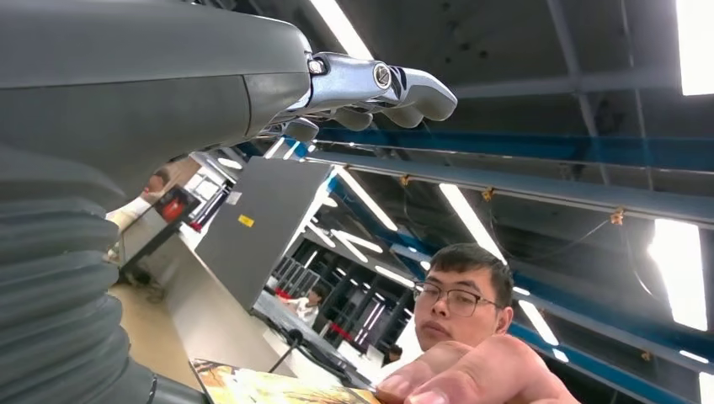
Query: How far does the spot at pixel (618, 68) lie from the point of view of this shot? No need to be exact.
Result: approx. 191 cm
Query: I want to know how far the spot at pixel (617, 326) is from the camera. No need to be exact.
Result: approx. 355 cm
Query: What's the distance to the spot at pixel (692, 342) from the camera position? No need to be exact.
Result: approx. 318 cm
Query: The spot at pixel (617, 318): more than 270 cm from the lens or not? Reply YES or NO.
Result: YES
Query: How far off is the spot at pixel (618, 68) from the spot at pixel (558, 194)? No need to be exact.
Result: approx. 84 cm
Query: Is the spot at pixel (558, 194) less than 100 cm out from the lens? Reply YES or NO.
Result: NO
